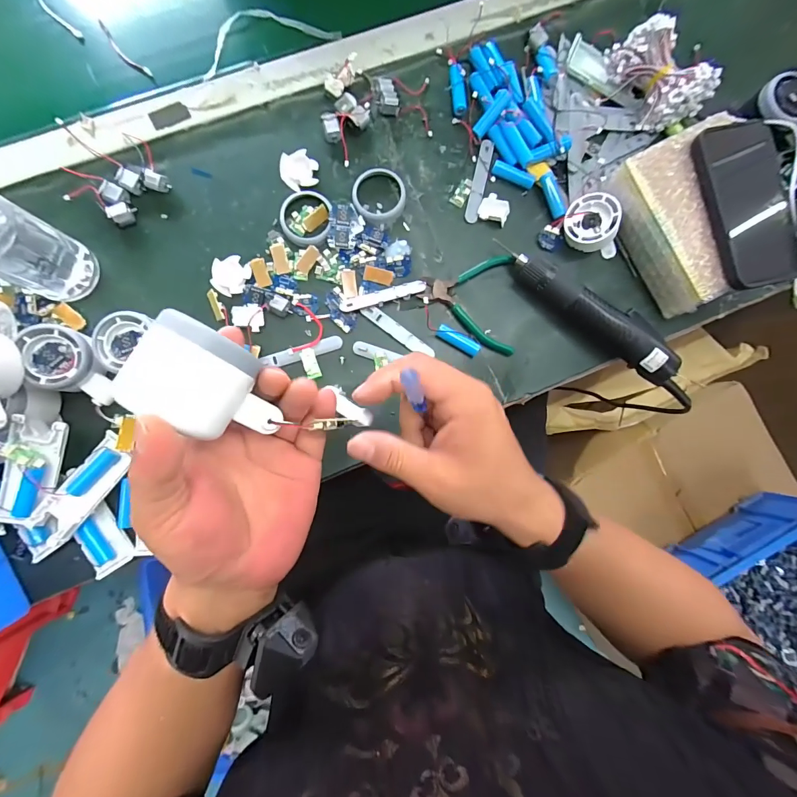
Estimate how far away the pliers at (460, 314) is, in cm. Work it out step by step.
Edge pixels: (504, 254), (504, 356)
True size parallel to the image plane: about 11.2 cm
Size in pixels = 356 - 254 = 102 px
Focal length: about 380 px
Depth = focal length * true size / size in pixels = 380 * 11.2 / 102 = 41.7 cm
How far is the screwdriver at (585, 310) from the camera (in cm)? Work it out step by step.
Edge pixels: (511, 256), (677, 373)
True size parallel to the image plane: about 22.1 cm
Size in pixels = sqrt((677 - 511)^2 + (373 - 256)^2) = 203 px
Depth = focal length * true size / size in pixels = 380 * 22.1 / 203 = 41.4 cm
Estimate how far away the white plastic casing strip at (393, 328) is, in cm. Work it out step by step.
Edge pixels: (366, 308), (431, 356)
True size parallel to the image plane: about 8.7 cm
Size in pixels = sqrt((431 - 366)^2 + (356 - 308)^2) = 81 px
Depth = focal length * true size / size in pixels = 380 * 8.7 / 81 = 40.8 cm
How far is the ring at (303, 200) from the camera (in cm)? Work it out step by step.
Edge pixels: (305, 190), (305, 247)
True size parallel to the image plane: about 6.1 cm
Size in pixels = 247 - 190 = 57 px
Depth = focal length * true size / size in pixels = 380 * 6.1 / 57 = 40.7 cm
